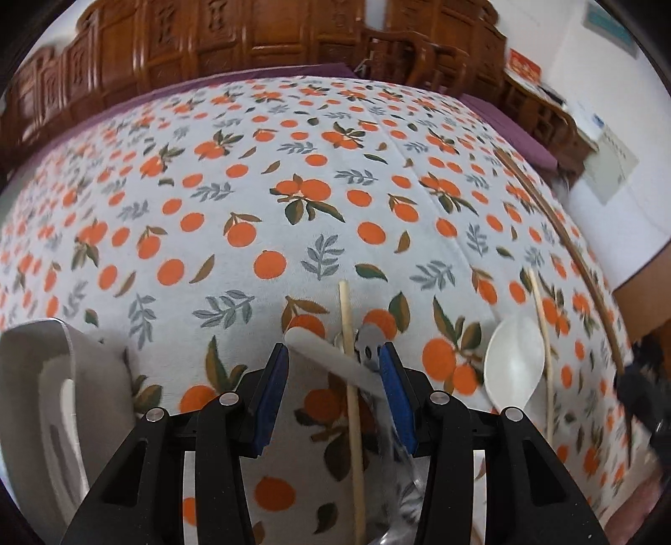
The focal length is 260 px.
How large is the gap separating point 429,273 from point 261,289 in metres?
0.11

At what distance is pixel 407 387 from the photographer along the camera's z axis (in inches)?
3.39

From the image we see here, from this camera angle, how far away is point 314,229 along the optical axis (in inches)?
7.11

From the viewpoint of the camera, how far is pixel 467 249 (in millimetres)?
193

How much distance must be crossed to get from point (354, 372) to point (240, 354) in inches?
2.48

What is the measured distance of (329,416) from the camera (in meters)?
0.12

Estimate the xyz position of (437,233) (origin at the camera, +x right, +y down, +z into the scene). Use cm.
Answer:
(8.3, -4.2, 19.6)

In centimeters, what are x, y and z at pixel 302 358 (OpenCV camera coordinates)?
(-1.8, 4.0, 13.7)

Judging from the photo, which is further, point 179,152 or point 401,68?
point 401,68

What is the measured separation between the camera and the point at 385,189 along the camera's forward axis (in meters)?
0.21

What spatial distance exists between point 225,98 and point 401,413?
1.460 ft

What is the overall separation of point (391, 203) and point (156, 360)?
208 millimetres

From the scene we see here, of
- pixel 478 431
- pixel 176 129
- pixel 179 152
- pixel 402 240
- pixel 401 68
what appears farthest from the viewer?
pixel 401 68

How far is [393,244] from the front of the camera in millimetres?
183

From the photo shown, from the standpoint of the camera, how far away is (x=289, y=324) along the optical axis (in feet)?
0.47

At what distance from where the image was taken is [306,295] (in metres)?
0.15

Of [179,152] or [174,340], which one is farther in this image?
[179,152]
